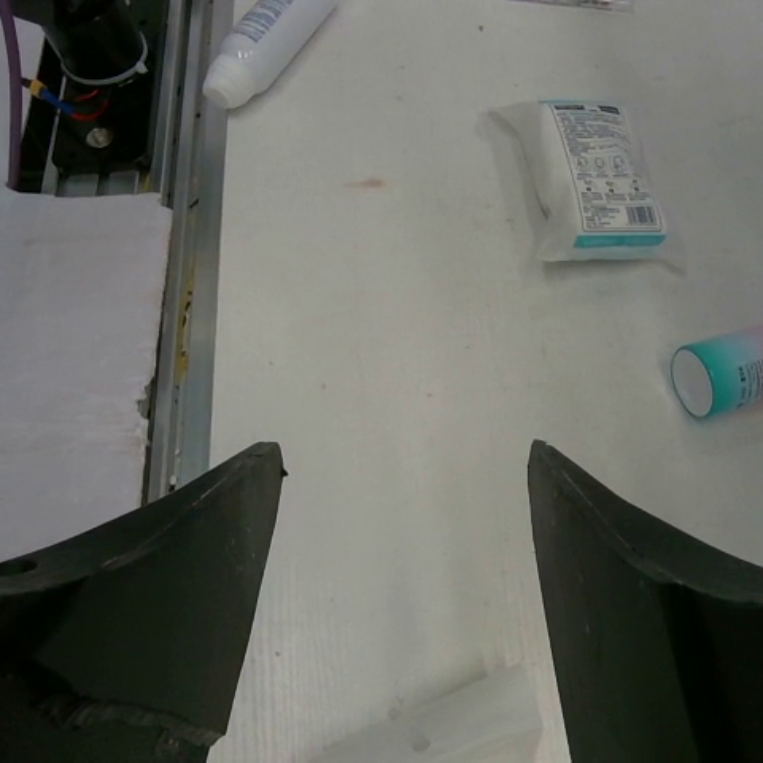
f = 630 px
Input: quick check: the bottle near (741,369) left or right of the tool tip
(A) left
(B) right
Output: B
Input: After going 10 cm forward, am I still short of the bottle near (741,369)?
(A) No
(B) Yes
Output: B
